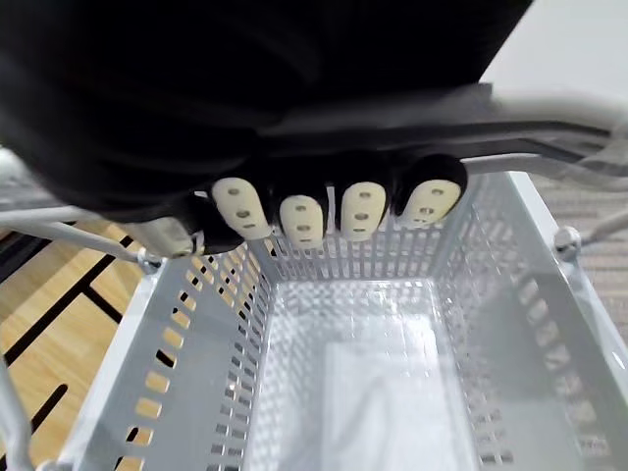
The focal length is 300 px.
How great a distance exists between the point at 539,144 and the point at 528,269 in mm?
131

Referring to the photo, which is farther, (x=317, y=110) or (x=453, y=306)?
(x=453, y=306)

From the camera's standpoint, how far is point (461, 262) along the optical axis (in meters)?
0.292

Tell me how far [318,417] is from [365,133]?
1.029 ft

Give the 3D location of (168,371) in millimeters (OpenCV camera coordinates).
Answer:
(-89, 81, 192)

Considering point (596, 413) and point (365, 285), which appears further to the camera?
point (365, 285)

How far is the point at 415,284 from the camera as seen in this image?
1.229 ft

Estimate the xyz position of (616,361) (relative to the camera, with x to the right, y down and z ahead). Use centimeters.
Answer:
(12.5, 4.6, 11.6)

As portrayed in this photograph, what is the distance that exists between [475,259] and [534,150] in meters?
0.207

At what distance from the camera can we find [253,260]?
35.5cm

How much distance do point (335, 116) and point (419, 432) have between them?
0.322 metres

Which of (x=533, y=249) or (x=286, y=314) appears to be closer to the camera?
(x=533, y=249)

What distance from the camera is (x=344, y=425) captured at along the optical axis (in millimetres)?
301

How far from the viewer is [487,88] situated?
2.41 inches

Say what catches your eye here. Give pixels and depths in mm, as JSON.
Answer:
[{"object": "grey basket", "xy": [186, 392], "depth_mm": 211}]

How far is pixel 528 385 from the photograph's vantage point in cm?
17.2

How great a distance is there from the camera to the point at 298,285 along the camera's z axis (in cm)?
39.7

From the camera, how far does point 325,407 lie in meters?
0.312
